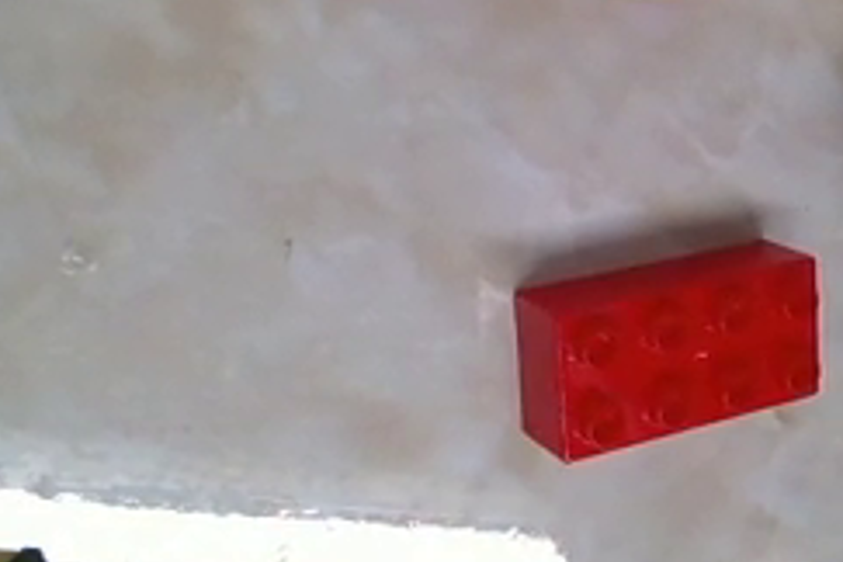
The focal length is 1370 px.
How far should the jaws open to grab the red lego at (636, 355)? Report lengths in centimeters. 3.4 centimeters.
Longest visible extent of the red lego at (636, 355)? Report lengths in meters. 0.065 meters.
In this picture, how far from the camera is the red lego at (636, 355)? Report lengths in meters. 0.275 meters.
